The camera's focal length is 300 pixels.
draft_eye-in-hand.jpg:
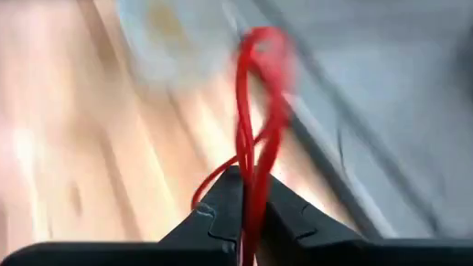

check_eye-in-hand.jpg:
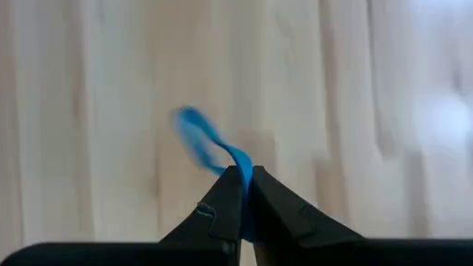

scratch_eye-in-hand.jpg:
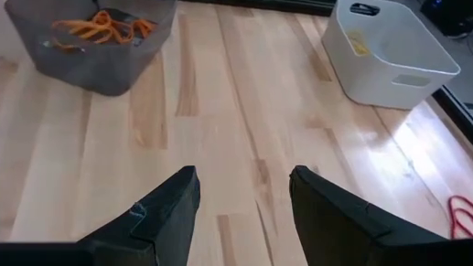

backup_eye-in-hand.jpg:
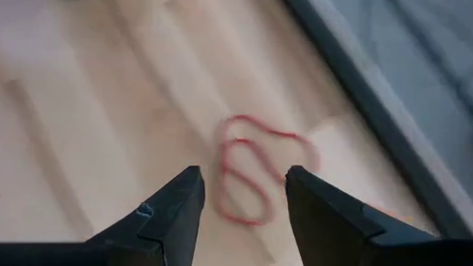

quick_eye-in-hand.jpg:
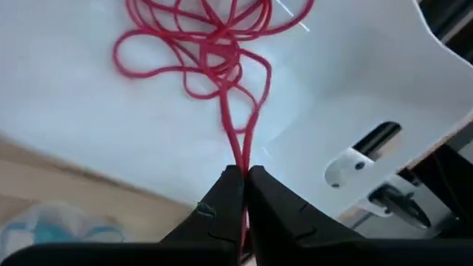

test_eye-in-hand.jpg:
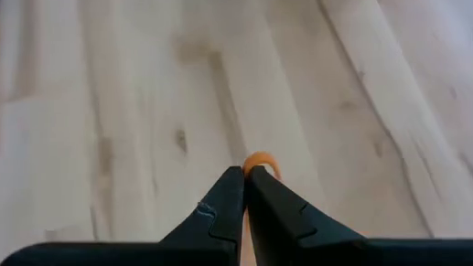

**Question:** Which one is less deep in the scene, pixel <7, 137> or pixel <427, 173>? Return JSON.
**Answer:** {"result": "pixel <427, 173>"}

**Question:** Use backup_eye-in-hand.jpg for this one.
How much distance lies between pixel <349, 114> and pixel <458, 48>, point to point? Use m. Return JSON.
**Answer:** {"result_m": 1.53}

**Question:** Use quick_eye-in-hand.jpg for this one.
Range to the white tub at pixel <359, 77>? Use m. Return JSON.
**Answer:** {"result_m": 0.21}

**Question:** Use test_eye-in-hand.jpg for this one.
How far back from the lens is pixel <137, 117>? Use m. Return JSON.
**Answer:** {"result_m": 0.25}

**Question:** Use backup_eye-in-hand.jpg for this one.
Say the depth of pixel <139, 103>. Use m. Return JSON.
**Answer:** {"result_m": 0.23}

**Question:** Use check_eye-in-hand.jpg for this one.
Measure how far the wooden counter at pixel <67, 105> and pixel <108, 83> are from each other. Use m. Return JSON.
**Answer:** {"result_m": 0.03}

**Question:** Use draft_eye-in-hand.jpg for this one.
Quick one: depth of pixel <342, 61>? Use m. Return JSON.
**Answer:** {"result_m": 2.00}

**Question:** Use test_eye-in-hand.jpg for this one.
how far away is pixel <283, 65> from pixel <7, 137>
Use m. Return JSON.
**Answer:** {"result_m": 0.26}

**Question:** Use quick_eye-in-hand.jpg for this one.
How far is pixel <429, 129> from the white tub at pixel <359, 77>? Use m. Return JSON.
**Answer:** {"result_m": 0.06}

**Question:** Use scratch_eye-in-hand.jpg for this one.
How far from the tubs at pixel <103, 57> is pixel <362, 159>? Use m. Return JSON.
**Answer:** {"result_m": 0.33}

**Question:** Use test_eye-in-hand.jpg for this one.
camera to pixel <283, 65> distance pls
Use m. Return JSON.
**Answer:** {"result_m": 0.24}

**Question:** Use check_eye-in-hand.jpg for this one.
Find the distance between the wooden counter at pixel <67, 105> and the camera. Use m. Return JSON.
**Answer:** {"result_m": 0.20}

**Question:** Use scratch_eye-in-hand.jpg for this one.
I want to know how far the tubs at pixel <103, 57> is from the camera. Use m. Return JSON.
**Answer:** {"result_m": 0.31}

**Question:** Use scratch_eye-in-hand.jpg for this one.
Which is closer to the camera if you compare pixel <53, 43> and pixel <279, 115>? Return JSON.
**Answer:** {"result": "pixel <53, 43>"}

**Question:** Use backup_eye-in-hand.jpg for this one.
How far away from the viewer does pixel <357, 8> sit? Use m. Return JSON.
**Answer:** {"result_m": 1.38}

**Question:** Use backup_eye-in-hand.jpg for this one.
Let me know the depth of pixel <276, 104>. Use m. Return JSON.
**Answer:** {"result_m": 0.25}

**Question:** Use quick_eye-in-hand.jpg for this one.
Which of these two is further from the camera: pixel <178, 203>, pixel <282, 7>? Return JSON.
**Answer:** {"result": "pixel <178, 203>"}

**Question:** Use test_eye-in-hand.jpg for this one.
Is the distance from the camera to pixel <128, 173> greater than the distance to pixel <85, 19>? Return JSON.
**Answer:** {"result": false}

